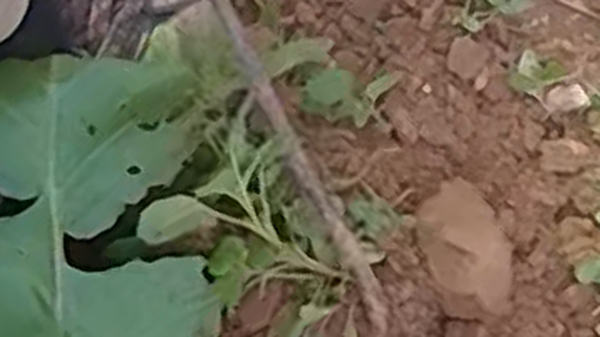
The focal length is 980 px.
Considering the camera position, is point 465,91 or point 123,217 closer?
point 123,217

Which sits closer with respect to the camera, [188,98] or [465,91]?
[188,98]

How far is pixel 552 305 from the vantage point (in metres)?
0.496

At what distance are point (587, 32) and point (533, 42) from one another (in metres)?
0.028

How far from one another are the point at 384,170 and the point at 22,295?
17.7 cm

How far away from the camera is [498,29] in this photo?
1.694ft

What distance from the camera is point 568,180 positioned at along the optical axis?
503 millimetres

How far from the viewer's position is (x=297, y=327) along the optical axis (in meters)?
0.438

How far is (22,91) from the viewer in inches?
17.03

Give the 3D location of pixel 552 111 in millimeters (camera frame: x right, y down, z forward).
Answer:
(132, -30, 510)

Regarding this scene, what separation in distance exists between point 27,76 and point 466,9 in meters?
0.229

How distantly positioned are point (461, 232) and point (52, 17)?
0.221 m

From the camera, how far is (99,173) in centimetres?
44.3

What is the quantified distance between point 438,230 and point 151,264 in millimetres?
133

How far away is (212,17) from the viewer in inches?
19.67

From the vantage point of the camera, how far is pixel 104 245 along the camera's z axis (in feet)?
1.459

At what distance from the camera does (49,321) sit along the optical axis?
0.431 meters

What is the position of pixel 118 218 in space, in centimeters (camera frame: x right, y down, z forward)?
(-8.2, 2.2, 44.6)

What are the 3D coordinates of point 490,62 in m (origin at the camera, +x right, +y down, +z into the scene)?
(0.100, -0.056, 0.513)

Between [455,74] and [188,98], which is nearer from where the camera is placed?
[188,98]

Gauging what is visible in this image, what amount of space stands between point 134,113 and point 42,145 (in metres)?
0.044
